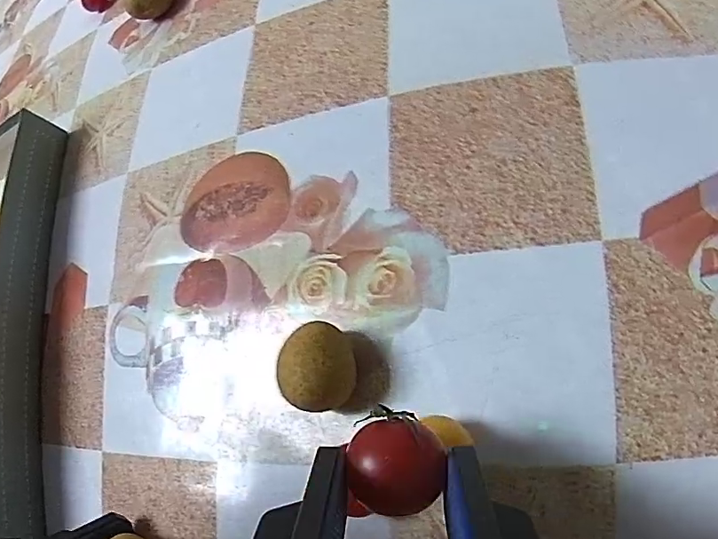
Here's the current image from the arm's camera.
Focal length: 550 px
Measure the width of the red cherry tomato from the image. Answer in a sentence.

The red cherry tomato is approximately 21 mm in width.

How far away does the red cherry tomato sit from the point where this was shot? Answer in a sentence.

Relative to the camera, the red cherry tomato sits at a depth of 111 mm.

